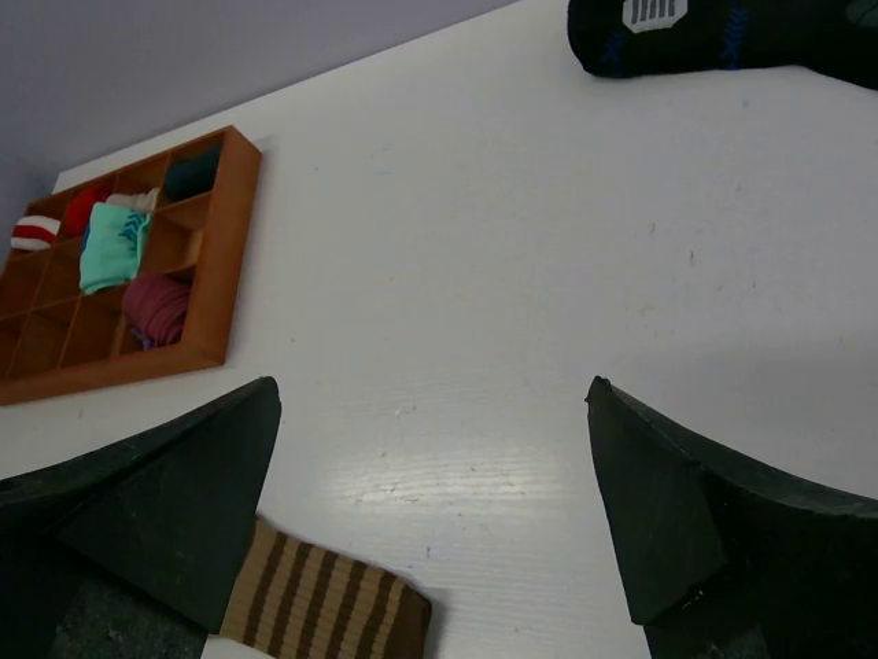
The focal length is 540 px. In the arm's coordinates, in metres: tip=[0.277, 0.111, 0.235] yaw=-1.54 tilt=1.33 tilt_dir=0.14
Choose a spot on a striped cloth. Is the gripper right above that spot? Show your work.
Striped cloth: at (306, 600)
Where the gripper would land: (595, 494)
Gap right in the image: about -0.210 m
Gap up in the image: about -0.064 m
Image right, in the arm's axes = (cos(yaw), sin(yaw)) = (cos(-1.54), sin(-1.54)) = (0.031, -1.000)
Image up, in the arm's axes = (-sin(yaw), cos(yaw)) = (1.000, 0.031)
Move = gap right * image right + gap up * image up = -0.210 * (0.031, -1.000) + (-0.064) * (1.000, 0.031) = (-0.071, 0.208) m
Goal = tip + move = (0.277, 0.111) + (-0.071, 0.208) = (0.206, 0.319) m
Length of the move = sqrt((-0.071)^2 + 0.208^2) = 0.220 m
Lined up (within 0.02 m)? 0.220 >= 0.02, so no
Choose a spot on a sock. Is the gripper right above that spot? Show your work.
Sock: at (633, 37)
Where the gripper would land: (595, 494)
Gap right in the image: about 0.075 m
Gap up in the image: about 0.353 m
Image right, in the arm's axes = (cos(yaw), sin(yaw)) = (cos(-1.54), sin(-1.54)) = (0.031, -1.000)
Image up, in the arm's axes = (-sin(yaw), cos(yaw)) = (1.000, 0.031)
Move = gap right * image right + gap up * image up = 0.075 * (0.031, -1.000) + 0.353 * (1.000, 0.031) = (0.355, -0.064) m
Goal = tip + move = (0.277, 0.111) + (0.355, -0.064) = (0.632, 0.047) m
Length of the move = sqrt(0.355^2 + (-0.064)^2) = 0.361 m
Lined up (within 0.02 m)? 0.361 >= 0.02, so no
